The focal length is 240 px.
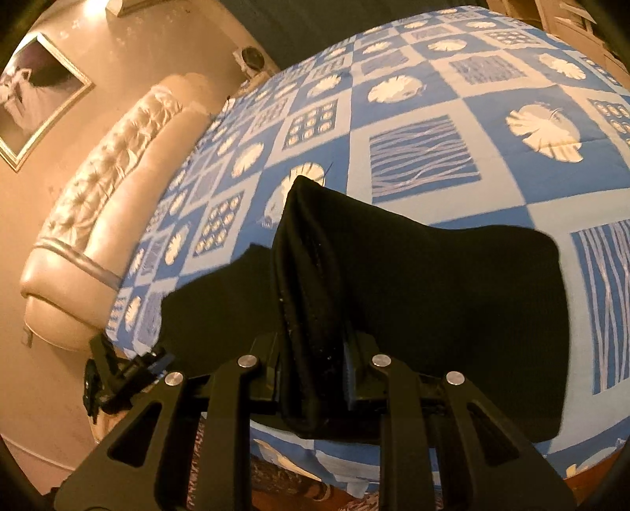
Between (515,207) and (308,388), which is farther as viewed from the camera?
(515,207)

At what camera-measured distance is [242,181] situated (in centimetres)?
59.1

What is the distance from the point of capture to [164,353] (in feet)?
0.969

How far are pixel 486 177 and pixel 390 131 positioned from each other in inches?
7.66

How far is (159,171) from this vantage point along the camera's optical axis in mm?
1132

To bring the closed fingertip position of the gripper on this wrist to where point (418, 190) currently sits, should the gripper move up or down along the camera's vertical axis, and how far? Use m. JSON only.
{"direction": "up", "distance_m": 0.117}

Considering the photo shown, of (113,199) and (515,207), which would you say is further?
(113,199)

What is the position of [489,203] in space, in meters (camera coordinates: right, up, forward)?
(0.192, 0.057, 0.213)

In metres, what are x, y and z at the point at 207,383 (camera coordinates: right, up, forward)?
(-0.036, -0.044, 0.068)

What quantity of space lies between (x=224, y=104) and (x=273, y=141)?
1.358 meters

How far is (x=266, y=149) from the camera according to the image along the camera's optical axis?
24.05 inches

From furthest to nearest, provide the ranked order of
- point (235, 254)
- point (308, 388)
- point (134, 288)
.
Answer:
point (134, 288)
point (235, 254)
point (308, 388)

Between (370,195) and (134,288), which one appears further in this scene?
(134,288)

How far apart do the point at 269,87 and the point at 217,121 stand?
47.5 centimetres

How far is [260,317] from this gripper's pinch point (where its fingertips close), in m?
0.196

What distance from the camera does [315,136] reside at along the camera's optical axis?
49.7cm

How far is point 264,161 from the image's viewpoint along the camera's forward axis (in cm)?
57.4

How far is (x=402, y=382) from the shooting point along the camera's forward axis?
0.063 meters

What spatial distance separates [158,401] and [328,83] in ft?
2.793

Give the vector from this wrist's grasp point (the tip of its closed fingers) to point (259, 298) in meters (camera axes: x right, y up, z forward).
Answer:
(-0.077, -0.023, 0.192)

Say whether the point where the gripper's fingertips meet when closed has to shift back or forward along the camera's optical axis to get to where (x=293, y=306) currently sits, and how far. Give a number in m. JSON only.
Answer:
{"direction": "back", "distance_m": 0.032}

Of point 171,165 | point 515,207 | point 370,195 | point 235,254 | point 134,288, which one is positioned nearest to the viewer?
point 515,207

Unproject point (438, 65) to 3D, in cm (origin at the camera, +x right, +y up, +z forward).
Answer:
(29.7, 45.7, 39.0)

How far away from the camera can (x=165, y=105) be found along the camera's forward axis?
1211mm

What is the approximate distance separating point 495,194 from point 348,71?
27.00 inches

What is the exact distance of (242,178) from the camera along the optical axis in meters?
0.597

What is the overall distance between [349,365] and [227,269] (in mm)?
340
